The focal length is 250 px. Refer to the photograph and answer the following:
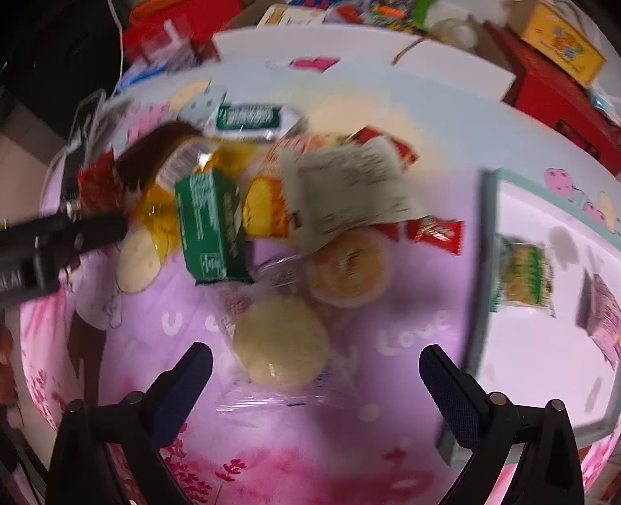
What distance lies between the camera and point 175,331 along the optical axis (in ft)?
0.54

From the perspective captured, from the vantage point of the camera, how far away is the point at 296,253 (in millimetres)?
171

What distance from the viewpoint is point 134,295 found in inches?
6.89

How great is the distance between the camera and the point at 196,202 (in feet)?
0.46

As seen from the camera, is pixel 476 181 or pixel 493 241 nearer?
pixel 493 241

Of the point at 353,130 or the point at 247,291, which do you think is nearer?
the point at 247,291

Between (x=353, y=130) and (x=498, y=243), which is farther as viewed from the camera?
(x=353, y=130)

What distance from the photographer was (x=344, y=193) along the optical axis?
0.14 metres

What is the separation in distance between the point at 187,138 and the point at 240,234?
145 mm

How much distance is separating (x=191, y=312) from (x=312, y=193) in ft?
0.40

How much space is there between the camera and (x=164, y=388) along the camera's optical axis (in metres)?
0.06

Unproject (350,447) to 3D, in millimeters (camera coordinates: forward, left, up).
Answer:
(132, -27, -134)

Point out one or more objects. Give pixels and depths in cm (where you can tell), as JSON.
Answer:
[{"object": "orange cup", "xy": [345, 269], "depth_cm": 13.5}, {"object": "clear-wrapped round cake", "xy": [280, 342]}]

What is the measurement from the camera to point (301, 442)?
0.14 meters

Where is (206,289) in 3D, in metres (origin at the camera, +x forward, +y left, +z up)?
(0.171, 0.077, -0.026)

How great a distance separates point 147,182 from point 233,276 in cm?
15.5

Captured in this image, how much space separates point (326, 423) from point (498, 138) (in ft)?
1.02

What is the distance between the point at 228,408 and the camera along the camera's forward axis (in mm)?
147
